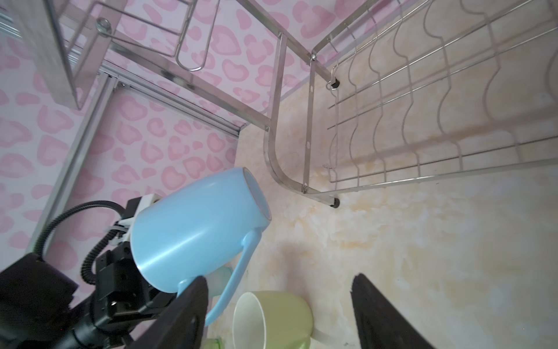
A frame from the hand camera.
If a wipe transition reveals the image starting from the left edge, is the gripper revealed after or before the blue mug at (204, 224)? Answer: after
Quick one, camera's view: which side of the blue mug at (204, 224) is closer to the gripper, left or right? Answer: right
